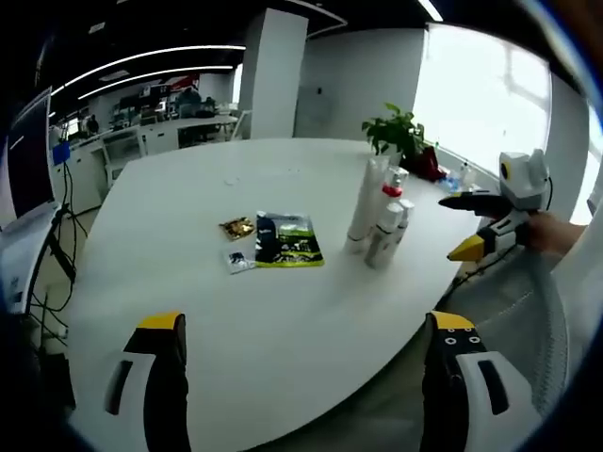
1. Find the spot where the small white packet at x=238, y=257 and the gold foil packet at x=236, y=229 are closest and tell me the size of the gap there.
1.1 centimetres
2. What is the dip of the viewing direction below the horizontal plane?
35 deg
